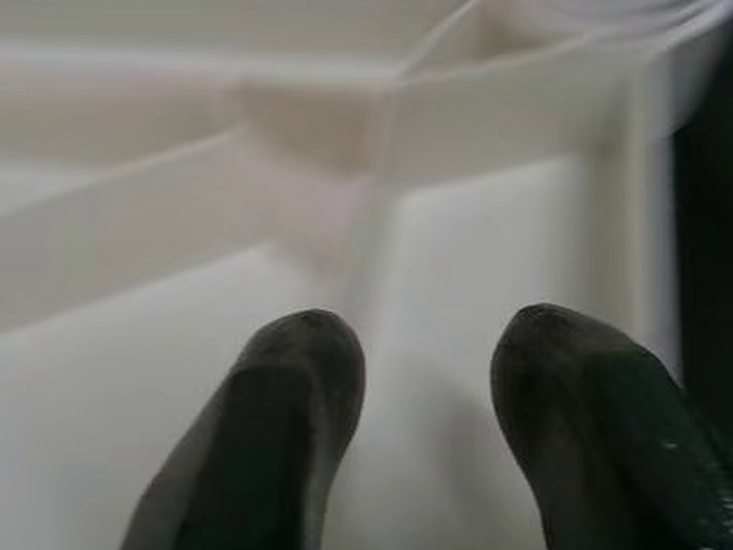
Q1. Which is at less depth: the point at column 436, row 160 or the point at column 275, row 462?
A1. point at column 275, row 462

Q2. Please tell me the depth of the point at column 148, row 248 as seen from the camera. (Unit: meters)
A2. 0.169

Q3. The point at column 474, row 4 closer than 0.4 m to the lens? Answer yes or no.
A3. Yes

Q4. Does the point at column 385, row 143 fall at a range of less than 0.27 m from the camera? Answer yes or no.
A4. Yes

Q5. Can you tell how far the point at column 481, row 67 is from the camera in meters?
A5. 0.174

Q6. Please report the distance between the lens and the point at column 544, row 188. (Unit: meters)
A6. 0.174

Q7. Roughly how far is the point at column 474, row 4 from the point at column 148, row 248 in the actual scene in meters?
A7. 0.102

